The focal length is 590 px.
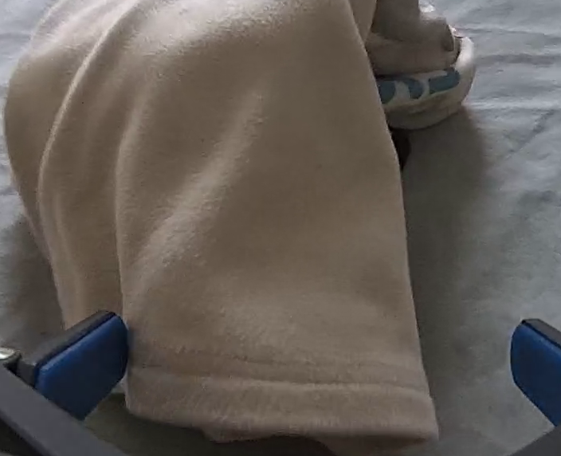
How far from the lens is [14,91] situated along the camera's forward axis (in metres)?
0.204

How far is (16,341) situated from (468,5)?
29.1 cm

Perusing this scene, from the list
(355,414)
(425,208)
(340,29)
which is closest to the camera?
(355,414)

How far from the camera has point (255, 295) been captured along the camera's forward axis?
0.143 metres

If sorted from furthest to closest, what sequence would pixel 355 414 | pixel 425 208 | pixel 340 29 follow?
pixel 425 208 → pixel 340 29 → pixel 355 414

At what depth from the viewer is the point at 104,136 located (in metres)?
0.169

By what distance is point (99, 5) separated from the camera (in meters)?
0.213

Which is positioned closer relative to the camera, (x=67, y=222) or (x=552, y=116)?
(x=67, y=222)

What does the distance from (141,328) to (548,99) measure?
217 millimetres

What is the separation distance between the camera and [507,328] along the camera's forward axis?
19.0cm

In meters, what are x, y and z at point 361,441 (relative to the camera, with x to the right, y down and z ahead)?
(0.020, 0.056, 0.147)

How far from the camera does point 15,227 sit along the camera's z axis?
0.811 ft

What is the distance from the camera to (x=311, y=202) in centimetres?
15.2

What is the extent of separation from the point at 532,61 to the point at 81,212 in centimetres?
23.2

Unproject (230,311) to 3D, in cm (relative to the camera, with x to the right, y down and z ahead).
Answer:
(-1.2, 2.0, 14.0)

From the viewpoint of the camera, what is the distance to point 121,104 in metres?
0.167

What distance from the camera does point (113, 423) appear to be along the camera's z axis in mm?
185

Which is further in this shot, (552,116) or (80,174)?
(552,116)

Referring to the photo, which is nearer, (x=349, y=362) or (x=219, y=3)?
(x=349, y=362)

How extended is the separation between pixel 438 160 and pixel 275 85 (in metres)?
0.112

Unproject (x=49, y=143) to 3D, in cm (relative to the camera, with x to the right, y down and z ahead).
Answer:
(-7.6, -2.6, 18.2)

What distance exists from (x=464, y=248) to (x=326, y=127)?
0.087 meters
